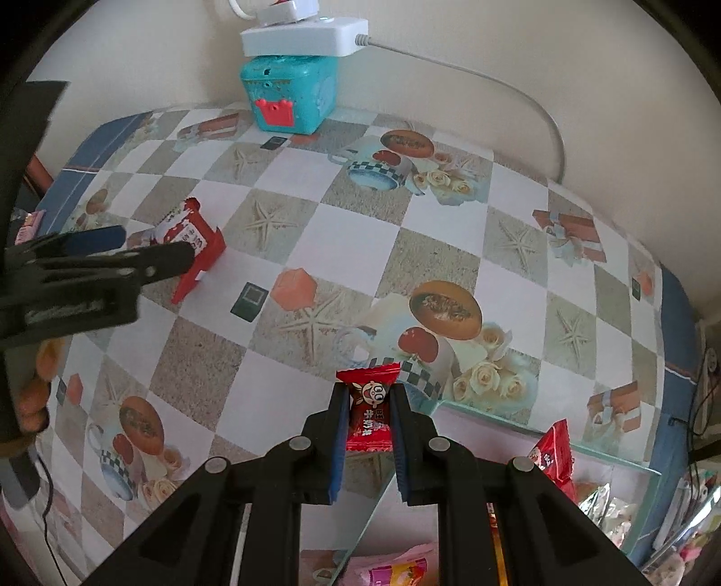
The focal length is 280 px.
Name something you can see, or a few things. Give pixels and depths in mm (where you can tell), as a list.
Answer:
- small dark card (249, 301): 177 mm
- small red candy packet (368, 408): 107 mm
- glass container (533, 436)

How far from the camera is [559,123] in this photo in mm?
176

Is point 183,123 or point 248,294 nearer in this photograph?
point 248,294

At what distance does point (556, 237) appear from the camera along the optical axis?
21.1 cm

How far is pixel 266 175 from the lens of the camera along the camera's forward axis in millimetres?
213

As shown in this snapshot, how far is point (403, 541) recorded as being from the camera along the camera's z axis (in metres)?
0.133

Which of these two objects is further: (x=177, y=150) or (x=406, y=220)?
(x=177, y=150)

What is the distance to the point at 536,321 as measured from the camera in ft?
0.605

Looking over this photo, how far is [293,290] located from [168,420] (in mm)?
131

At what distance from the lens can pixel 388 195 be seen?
0.210 m

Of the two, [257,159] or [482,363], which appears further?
[257,159]

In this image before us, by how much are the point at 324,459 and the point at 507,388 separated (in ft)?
0.485

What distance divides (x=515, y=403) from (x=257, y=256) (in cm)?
21.1

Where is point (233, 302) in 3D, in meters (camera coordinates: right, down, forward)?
(-0.091, -0.010, 0.176)

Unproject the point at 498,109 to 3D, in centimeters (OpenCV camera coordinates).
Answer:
(13.4, -20.9, 19.6)

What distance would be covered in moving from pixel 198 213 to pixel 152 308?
0.270 feet

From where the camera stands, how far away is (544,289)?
19.4 centimetres

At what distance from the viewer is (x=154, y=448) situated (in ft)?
0.461
